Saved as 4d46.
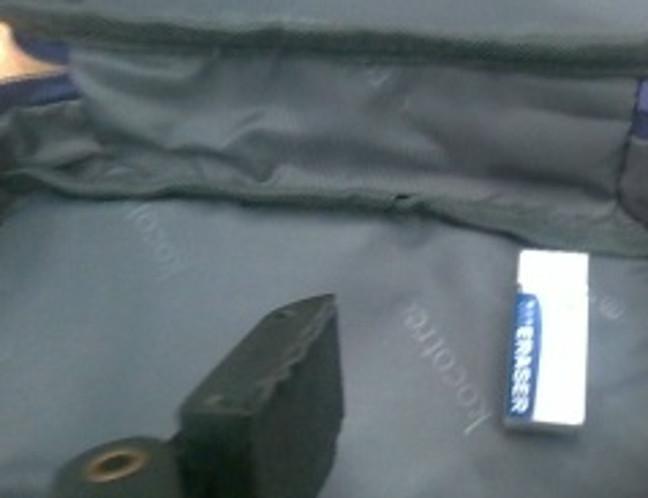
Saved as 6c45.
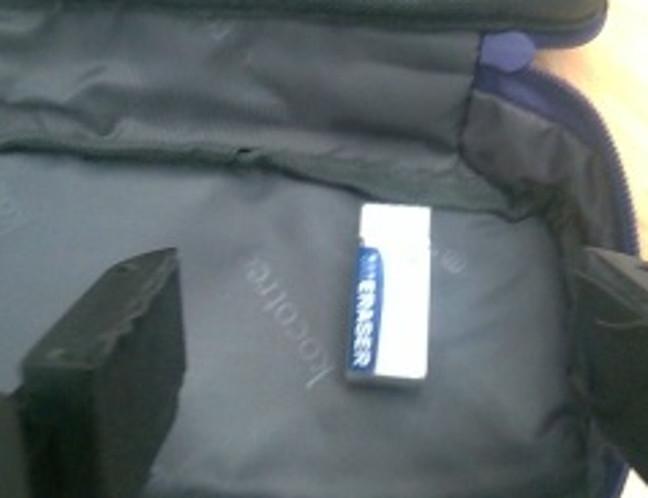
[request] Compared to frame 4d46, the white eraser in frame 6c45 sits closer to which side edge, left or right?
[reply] left
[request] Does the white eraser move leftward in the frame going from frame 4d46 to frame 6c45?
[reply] yes
